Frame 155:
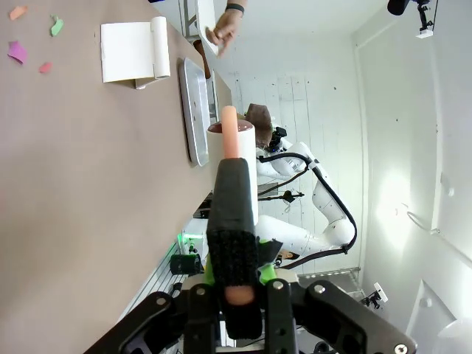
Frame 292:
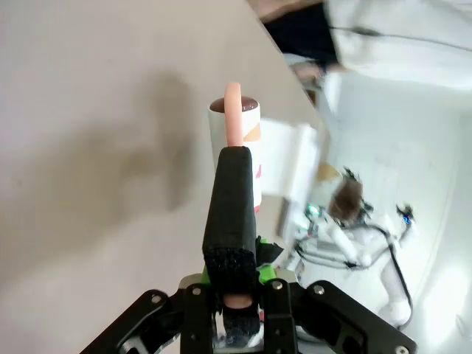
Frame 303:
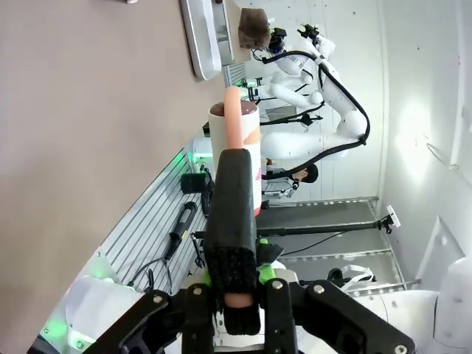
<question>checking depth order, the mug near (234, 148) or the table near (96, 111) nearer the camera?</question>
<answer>mug</answer>
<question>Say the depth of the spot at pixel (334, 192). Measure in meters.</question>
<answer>4.60</answer>
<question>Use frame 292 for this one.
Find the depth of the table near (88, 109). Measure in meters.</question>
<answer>0.15</answer>
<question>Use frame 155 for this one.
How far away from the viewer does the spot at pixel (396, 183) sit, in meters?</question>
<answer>2.99</answer>
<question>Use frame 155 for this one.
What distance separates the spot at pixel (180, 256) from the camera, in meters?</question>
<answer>0.99</answer>
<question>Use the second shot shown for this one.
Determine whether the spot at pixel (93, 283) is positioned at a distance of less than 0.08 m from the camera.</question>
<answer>No.</answer>
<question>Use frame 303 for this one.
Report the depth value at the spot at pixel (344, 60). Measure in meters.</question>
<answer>3.58</answer>
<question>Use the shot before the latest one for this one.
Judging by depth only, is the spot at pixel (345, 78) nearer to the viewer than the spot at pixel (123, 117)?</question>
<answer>No.</answer>
